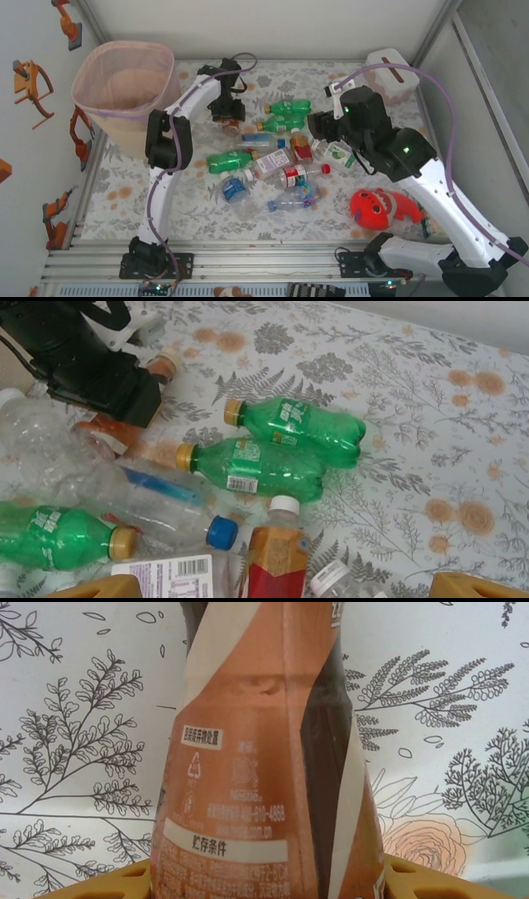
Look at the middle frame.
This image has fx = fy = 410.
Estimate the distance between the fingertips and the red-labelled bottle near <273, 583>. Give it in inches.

Approximately 11.0 in

